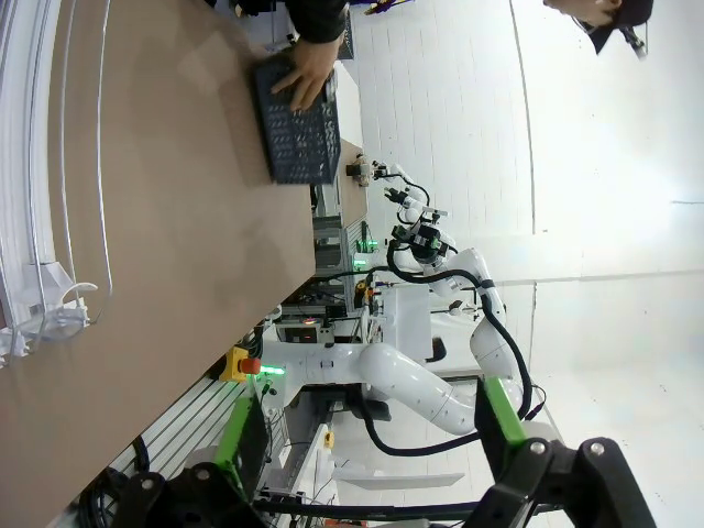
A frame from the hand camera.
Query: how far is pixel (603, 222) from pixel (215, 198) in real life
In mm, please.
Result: The distance is about 4309 mm.
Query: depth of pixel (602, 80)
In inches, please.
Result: Approximately 136.2 in.
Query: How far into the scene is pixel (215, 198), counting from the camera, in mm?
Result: 613 mm from the camera.
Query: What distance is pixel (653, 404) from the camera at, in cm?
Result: The depth is 313.6 cm.
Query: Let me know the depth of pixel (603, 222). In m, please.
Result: Somewhere near 3.734 m.
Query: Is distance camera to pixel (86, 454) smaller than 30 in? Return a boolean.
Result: True
